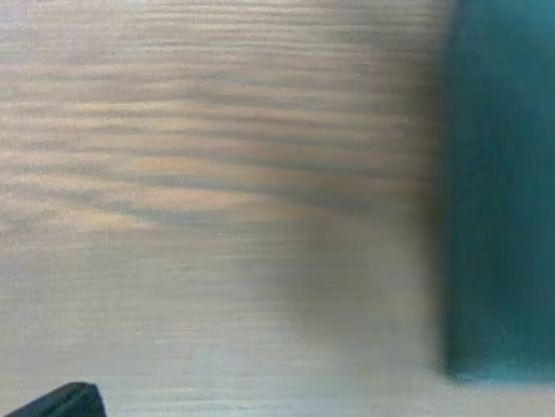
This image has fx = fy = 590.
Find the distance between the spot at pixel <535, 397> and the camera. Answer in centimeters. 25.6
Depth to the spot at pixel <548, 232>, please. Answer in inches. 7.6
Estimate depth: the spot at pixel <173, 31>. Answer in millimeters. 336
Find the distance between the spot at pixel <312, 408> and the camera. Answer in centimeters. 26.7
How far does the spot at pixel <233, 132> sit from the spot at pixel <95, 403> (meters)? 0.225
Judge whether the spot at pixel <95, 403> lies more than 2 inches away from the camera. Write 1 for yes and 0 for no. 1
